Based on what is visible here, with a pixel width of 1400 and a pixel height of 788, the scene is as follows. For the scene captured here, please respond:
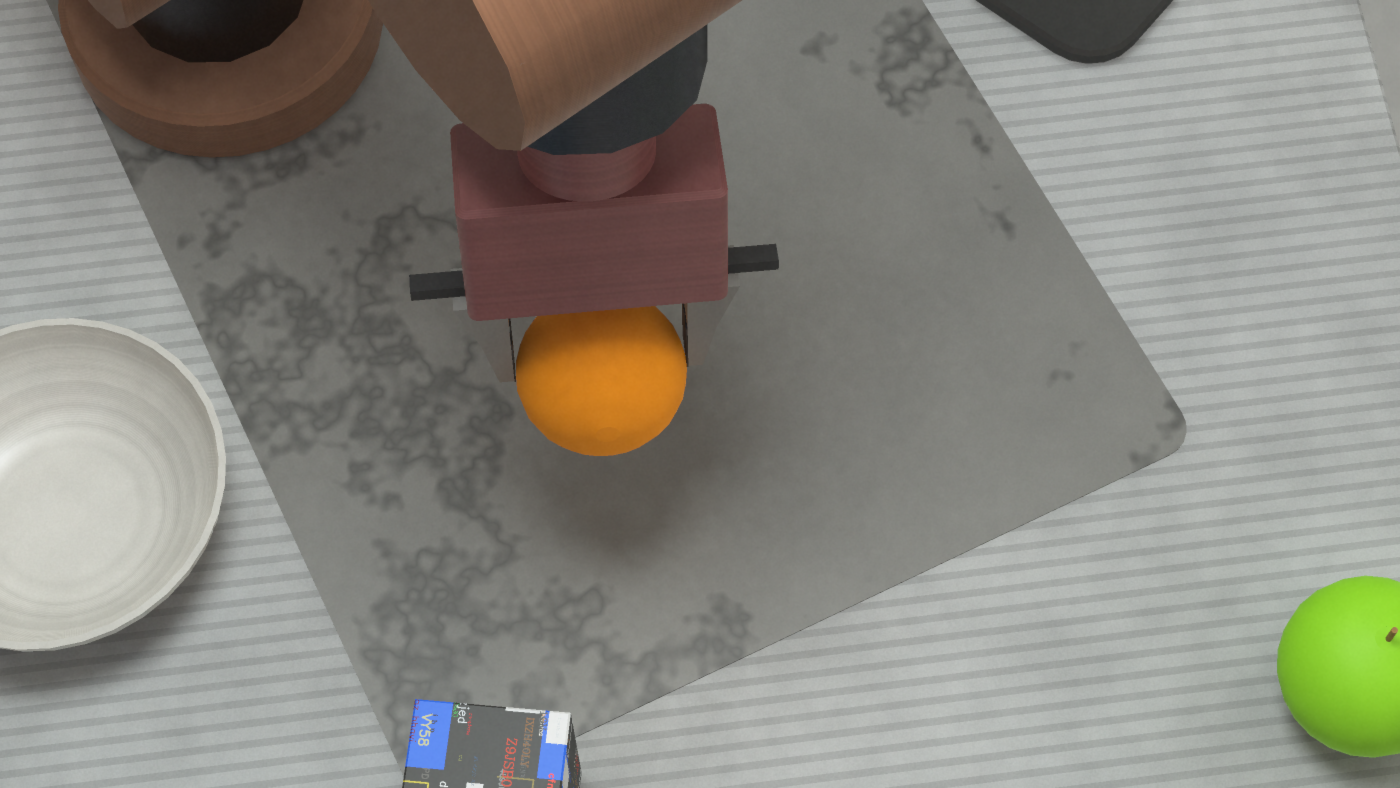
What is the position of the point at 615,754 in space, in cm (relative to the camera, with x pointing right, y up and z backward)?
(-3.4, -14.5, -104.1)

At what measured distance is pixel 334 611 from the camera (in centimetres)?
106.7

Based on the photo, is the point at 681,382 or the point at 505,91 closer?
the point at 505,91

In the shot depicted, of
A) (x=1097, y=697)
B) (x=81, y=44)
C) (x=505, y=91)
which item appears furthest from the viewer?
(x=81, y=44)

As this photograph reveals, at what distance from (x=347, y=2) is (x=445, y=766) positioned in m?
0.37

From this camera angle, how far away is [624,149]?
0.86 metres

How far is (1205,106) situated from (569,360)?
36.9 centimetres

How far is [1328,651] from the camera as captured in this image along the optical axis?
994mm

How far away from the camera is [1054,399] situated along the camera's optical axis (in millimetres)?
1104

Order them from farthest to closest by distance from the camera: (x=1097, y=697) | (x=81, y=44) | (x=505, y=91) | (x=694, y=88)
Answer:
(x=81, y=44) → (x=1097, y=697) → (x=694, y=88) → (x=505, y=91)

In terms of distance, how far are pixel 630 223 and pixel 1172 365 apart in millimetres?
321

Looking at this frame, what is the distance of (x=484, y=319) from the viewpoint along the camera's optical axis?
92.1 cm

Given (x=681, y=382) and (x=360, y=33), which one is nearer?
(x=681, y=382)

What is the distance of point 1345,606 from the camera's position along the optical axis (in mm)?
1001

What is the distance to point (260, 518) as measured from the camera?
108.6cm

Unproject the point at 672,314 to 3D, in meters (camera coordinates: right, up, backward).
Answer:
(-0.012, 0.035, -1.123)

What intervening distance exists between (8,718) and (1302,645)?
51.8 cm

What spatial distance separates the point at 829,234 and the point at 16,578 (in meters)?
0.38

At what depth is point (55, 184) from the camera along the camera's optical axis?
115.4cm

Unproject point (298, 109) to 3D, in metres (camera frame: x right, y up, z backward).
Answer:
(-0.177, 0.125, -1.139)

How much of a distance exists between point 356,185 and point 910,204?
0.25 metres

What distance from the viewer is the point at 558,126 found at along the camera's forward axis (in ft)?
2.70

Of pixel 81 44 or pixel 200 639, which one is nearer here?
pixel 200 639
